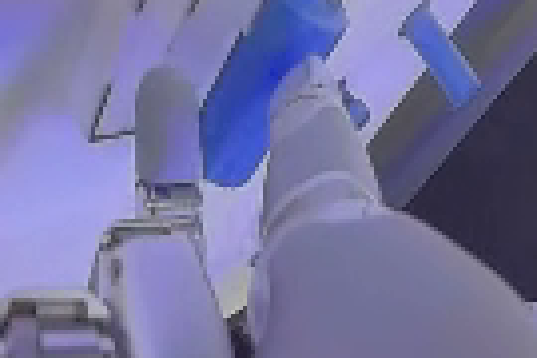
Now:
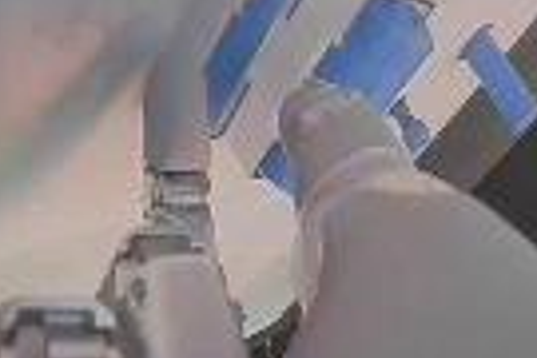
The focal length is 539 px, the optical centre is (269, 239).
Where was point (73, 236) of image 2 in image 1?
[13, 233]
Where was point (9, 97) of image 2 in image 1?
out of view
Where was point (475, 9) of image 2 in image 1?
out of view
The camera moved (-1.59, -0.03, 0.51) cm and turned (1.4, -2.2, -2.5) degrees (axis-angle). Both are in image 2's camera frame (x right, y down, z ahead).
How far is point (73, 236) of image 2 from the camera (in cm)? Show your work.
Same point in image 1: (13, 233)
Lens distortion: too large to triangulate
Depth by eye ≈ 16.7 cm
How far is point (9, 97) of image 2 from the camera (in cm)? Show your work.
Same point in image 1: out of view, so can't triangulate
Depth by eye ≈ 10.9 cm
